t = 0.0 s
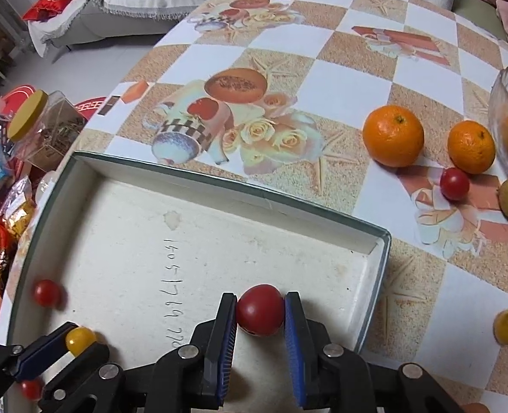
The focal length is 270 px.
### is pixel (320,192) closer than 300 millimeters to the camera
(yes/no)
yes

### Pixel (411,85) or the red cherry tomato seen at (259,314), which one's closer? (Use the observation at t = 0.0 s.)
the red cherry tomato seen at (259,314)

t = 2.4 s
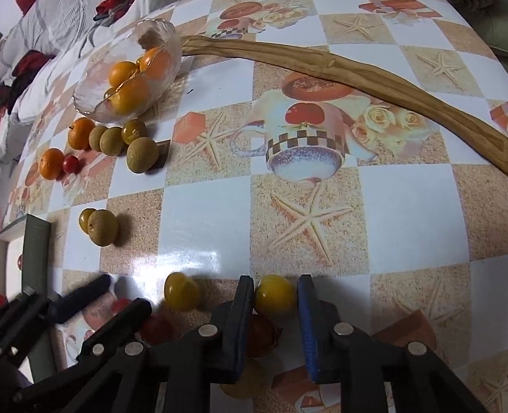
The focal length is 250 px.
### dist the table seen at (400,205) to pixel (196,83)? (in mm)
193 millimeters

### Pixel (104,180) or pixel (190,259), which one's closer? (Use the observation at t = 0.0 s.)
pixel (190,259)

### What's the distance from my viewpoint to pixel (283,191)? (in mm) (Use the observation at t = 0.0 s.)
157 millimeters

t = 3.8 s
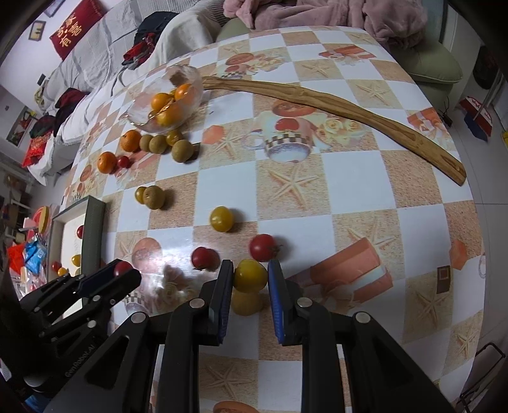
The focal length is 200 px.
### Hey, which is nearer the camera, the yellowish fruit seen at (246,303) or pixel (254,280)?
pixel (254,280)

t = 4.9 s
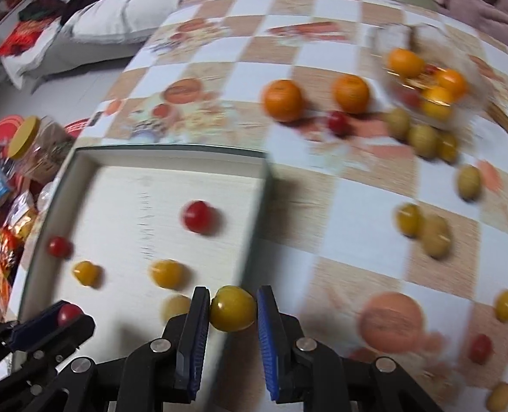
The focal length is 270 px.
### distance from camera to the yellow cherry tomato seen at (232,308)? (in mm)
106 millimeters

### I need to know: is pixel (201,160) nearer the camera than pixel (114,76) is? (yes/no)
yes

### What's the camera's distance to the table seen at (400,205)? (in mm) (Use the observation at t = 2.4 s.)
123 millimeters

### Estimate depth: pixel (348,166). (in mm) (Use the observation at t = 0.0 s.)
156 millimeters

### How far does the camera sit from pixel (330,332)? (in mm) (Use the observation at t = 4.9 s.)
157 millimeters

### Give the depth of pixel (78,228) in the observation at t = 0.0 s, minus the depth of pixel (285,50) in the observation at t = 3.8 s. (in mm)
-70 millimeters

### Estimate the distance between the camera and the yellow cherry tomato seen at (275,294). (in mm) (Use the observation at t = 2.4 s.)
109 millimeters

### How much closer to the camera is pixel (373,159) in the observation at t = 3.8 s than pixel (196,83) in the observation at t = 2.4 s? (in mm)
41 millimeters

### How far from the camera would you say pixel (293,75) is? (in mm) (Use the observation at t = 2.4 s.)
173 millimeters

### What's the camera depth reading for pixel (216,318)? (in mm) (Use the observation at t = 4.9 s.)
107 millimeters

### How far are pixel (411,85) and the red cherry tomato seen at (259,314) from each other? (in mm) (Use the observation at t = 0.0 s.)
208 millimeters

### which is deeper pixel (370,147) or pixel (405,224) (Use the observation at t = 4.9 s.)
pixel (370,147)

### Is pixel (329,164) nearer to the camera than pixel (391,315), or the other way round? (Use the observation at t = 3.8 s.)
pixel (391,315)

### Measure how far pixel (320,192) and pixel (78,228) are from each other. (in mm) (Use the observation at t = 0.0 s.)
179 millimeters

